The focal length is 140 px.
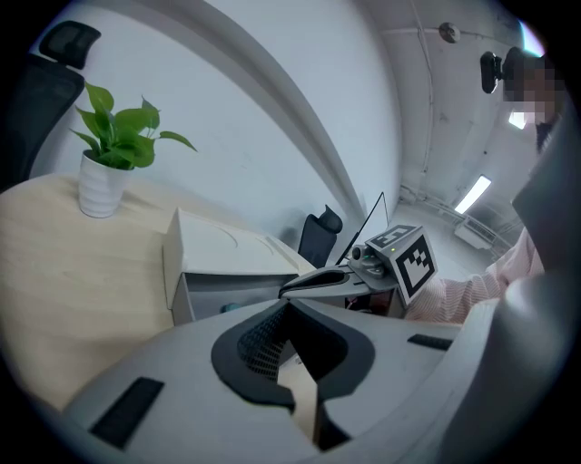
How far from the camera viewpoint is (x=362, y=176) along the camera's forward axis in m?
1.315

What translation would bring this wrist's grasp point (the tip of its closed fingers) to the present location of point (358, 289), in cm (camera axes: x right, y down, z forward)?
(6.7, 1.3, 2.2)

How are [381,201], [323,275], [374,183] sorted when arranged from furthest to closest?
[374,183]
[381,201]
[323,275]

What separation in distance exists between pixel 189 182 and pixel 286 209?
2.304 ft

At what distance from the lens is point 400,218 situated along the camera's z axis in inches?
130.08

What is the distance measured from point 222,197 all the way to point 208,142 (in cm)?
30.1

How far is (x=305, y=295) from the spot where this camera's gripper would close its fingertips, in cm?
4.4

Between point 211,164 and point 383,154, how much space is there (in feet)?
6.426

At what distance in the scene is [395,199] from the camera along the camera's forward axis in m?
3.001

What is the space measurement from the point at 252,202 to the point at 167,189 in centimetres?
50.0

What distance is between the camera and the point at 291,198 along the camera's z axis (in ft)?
3.509

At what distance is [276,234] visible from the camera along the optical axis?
1149 mm

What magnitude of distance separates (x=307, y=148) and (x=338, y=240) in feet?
4.835

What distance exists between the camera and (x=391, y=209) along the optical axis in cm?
308.4

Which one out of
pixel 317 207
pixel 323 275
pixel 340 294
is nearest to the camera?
pixel 340 294

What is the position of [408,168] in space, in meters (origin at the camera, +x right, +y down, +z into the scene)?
(2.602, -1.320, 2.265)

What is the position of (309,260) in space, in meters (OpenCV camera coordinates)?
(0.167, 0.261, 1.101)

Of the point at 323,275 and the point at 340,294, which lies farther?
the point at 323,275

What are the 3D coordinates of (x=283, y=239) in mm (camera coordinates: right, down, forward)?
(-46, 99, 1241)

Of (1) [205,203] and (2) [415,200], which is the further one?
(2) [415,200]

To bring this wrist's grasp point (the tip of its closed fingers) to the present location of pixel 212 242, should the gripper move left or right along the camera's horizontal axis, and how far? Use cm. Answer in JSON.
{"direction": "left", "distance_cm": 12.8}

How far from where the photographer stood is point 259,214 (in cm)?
94.8

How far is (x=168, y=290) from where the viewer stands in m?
0.130

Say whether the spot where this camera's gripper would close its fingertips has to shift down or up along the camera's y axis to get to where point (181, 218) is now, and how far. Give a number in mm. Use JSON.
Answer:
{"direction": "up", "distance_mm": 69}

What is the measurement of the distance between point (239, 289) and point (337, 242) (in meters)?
1.983

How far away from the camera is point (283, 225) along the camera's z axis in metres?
1.154
